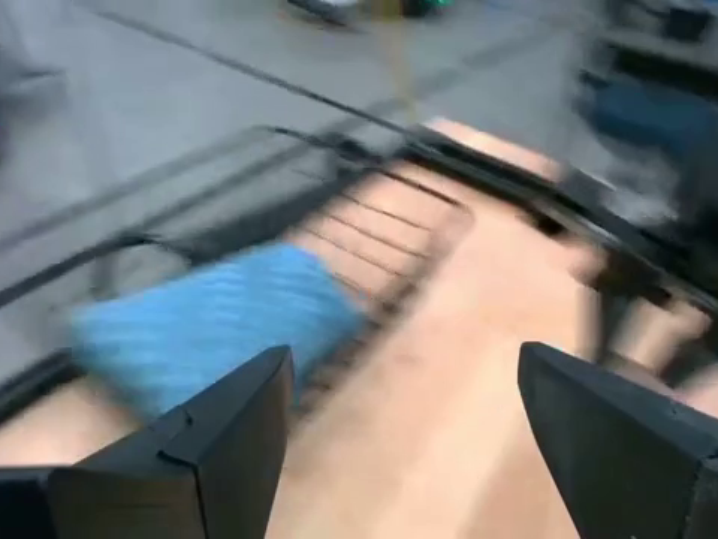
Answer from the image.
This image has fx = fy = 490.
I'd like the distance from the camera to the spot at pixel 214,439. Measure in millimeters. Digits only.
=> 64
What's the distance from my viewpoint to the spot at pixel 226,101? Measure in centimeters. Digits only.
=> 283.5
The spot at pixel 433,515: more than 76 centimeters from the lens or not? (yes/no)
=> no
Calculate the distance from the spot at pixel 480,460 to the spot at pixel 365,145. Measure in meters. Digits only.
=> 0.446
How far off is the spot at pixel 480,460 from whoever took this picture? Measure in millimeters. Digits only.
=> 366
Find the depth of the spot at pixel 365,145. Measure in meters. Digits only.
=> 0.671
